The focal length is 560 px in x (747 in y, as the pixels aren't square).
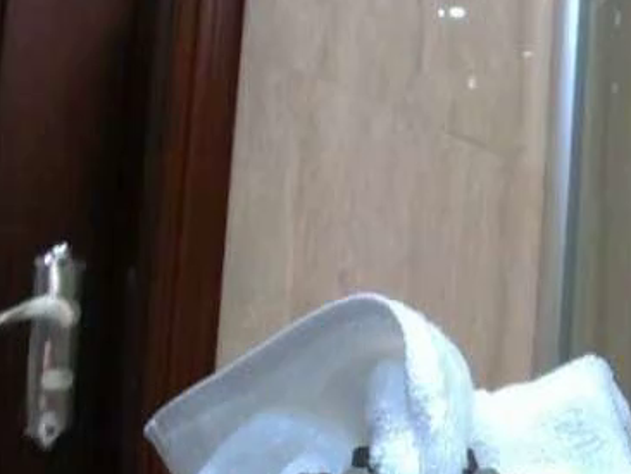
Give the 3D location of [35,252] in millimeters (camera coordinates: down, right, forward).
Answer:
(12, -266, 576)

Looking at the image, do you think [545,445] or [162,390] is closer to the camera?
[545,445]

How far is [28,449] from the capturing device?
56.8cm

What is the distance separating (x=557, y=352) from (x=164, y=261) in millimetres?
561

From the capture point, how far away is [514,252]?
0.78 meters

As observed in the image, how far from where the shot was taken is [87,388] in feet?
1.93

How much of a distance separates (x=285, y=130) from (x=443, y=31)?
25.5cm

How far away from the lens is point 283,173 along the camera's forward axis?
605 mm

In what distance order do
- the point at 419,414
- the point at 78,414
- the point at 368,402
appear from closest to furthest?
the point at 419,414
the point at 368,402
the point at 78,414

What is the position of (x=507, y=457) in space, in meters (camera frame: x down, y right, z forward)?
(0.057, 0.066, 0.185)

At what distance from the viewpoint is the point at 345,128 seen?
64.4 centimetres

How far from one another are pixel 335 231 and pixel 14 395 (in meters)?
0.34

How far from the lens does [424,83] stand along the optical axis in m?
0.70

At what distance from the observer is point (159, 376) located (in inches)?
20.72

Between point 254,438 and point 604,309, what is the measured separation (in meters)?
0.69

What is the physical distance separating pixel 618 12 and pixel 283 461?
82.0 centimetres

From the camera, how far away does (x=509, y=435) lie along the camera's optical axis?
188mm

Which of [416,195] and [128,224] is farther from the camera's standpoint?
[416,195]

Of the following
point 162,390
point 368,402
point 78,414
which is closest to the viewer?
point 368,402

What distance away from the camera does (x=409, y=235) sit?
68.6 centimetres

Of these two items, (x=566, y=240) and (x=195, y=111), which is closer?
(x=195, y=111)

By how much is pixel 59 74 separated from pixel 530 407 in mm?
537

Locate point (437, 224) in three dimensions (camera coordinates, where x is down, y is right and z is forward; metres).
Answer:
(-0.012, 0.156, 0.707)
